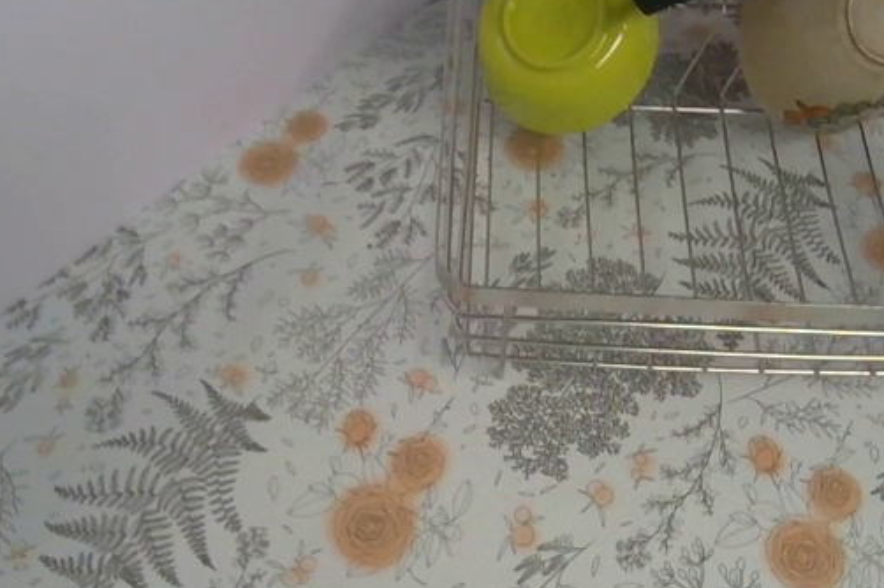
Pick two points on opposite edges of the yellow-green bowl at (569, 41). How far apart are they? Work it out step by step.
True span: about 10.4 cm
Edge pixels: (479, 41), (657, 41)
Span in pixels = 657 - 479 = 178 px
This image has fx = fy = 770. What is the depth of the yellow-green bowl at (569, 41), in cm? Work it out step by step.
Depth = focal length * true span / span in pixels = 770 * 10.4 / 178 = 45.0 cm
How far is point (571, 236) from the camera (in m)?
0.483
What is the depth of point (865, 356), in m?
0.420
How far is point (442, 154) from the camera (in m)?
0.515
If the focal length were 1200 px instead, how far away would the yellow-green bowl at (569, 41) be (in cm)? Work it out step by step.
Depth = focal length * true span / span in pixels = 1200 * 10.4 / 178 = 70.1 cm
